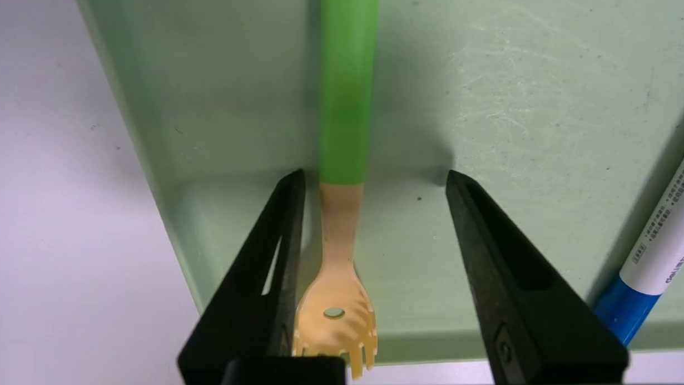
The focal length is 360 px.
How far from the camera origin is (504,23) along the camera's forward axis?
10.1 centimetres

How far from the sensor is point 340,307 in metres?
0.143

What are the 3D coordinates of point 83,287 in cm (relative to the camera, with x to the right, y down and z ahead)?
(-11.2, 4.1, 15.5)

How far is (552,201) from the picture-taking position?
0.135 m

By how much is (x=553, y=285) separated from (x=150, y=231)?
135 mm

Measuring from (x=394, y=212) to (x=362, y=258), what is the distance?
0.026 meters

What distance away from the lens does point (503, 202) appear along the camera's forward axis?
135 millimetres

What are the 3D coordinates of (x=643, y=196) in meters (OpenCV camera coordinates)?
(0.115, 0.001, 0.135)

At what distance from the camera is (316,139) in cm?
11.8

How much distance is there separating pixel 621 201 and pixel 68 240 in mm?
216

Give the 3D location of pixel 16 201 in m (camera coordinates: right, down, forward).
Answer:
(-0.119, 0.003, 0.130)

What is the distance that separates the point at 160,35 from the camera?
10.0 cm

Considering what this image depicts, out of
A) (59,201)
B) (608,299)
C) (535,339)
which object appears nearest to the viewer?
(535,339)

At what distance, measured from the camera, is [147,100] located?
0.363ft

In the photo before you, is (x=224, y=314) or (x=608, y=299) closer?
(x=224, y=314)

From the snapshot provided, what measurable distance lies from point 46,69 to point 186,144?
43 millimetres

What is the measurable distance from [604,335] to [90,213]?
6.26 inches

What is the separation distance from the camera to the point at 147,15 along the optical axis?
0.097m

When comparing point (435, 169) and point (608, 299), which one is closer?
point (435, 169)

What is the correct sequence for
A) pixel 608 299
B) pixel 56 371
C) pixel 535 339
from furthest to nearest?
pixel 56 371 > pixel 608 299 > pixel 535 339

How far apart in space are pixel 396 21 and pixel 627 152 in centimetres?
9.5

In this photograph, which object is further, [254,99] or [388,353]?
[388,353]

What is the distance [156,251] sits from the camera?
14.5 centimetres
